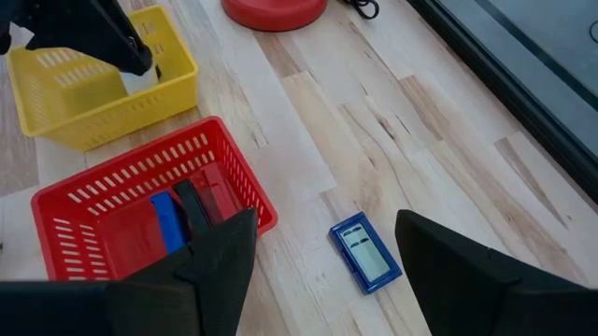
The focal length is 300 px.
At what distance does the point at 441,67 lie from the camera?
0.378m

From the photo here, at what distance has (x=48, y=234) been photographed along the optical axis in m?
0.213

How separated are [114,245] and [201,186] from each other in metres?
0.089

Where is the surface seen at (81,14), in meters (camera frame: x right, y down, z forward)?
(-0.159, -0.114, 0.220)

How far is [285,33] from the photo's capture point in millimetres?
394

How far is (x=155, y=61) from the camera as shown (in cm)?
34.5

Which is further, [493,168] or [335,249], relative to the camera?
[493,168]

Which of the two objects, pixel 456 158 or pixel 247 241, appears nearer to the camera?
pixel 247 241

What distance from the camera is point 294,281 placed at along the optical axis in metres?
0.259

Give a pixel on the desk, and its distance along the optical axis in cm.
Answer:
(421, 148), 32.4 cm

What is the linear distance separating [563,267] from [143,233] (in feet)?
1.249

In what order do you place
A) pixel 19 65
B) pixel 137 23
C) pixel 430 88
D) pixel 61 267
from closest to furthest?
pixel 61 267
pixel 19 65
pixel 137 23
pixel 430 88

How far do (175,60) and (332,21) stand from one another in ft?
0.688

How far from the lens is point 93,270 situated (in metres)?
0.236

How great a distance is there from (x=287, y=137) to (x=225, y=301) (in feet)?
0.843

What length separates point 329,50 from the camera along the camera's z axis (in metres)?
0.383

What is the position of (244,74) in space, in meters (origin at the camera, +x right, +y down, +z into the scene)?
(-0.065, -0.114, 0.360)

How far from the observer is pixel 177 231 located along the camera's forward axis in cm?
23.4
